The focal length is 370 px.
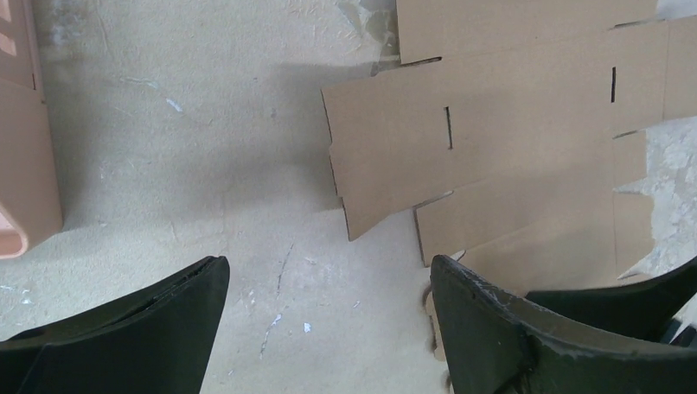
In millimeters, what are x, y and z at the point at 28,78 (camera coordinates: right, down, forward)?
(-141, -52, 162)

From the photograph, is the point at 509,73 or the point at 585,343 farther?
the point at 509,73

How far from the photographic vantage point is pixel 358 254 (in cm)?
25.0

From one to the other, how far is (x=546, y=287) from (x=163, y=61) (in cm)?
33.7

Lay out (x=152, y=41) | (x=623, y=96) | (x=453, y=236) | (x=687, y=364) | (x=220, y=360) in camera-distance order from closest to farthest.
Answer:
(x=687, y=364), (x=152, y=41), (x=220, y=360), (x=453, y=236), (x=623, y=96)

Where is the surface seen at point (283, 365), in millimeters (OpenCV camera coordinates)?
(-43, 110, 239)

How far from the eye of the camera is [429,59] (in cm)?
25.3

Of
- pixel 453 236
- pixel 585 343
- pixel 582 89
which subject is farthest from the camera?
pixel 582 89

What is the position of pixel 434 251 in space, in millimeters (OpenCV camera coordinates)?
(63, 40, 274)

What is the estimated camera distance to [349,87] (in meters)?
0.233

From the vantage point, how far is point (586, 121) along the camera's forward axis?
31.8 centimetres

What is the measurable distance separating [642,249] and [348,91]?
350 mm

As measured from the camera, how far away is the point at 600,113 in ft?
1.061

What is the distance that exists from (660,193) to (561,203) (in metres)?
0.142

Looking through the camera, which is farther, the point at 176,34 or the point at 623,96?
the point at 623,96

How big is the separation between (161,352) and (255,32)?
17.5 centimetres

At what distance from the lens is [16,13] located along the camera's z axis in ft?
0.517

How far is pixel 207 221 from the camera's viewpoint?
0.211m

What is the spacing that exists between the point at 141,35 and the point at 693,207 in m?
0.527

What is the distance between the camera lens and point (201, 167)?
20.6cm

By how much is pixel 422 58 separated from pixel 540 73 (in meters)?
0.110

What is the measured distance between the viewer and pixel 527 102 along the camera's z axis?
0.290 m

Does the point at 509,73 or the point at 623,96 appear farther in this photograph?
the point at 623,96
